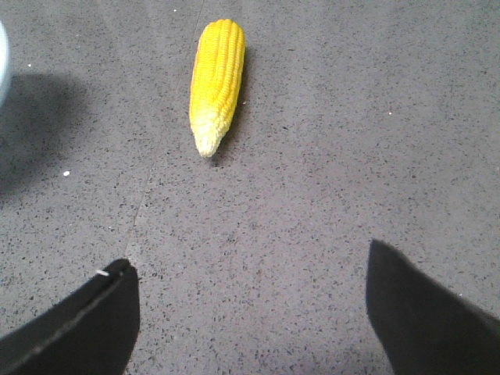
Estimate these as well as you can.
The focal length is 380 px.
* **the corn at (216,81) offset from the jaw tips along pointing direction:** 27.7 centimeters
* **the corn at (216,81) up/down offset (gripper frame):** 2.9 centimeters up
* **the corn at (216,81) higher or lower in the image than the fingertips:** Higher
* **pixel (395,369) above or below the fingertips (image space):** Below
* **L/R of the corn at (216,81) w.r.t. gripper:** Left
